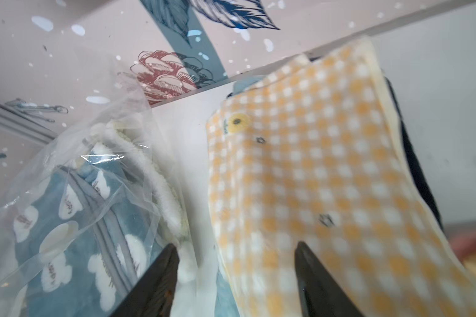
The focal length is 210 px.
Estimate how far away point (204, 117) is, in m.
0.455
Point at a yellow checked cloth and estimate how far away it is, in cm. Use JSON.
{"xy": [304, 159], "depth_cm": 24.5}
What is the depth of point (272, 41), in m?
0.446
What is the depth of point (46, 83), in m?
0.532
